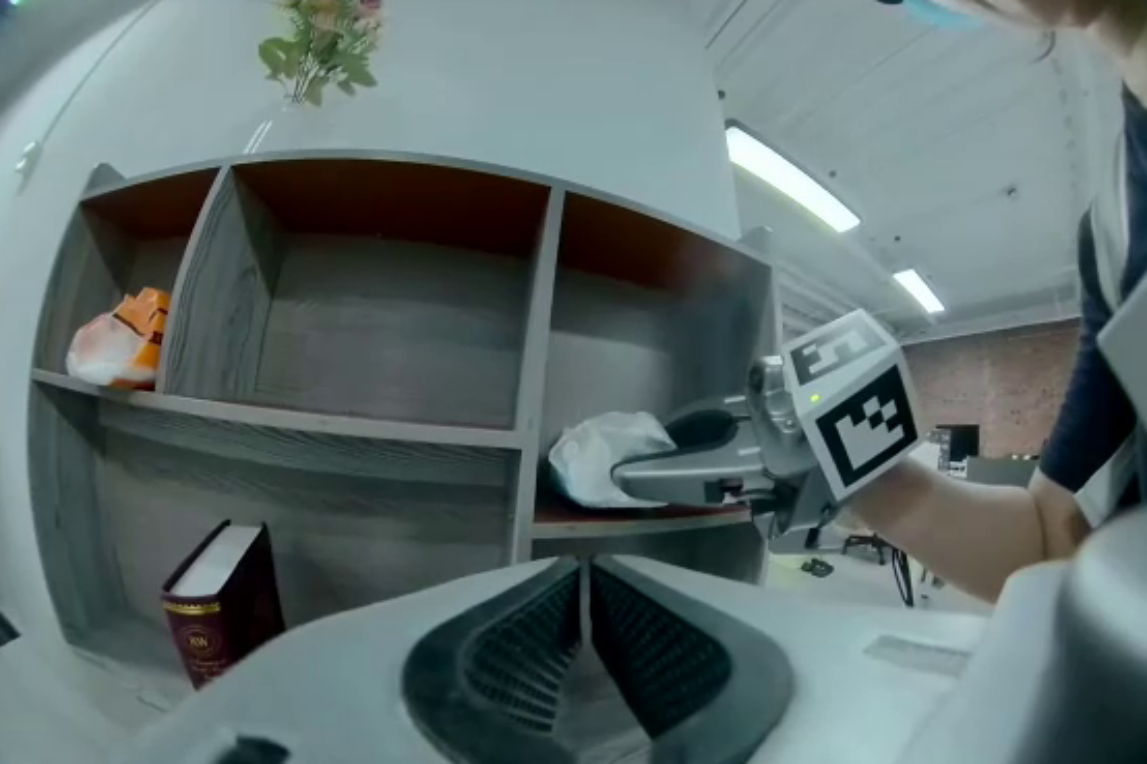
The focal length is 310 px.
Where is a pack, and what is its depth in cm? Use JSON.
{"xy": [607, 458], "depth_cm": 22.4}
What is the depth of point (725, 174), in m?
0.472
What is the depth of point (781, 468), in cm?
15.7
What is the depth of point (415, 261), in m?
0.316
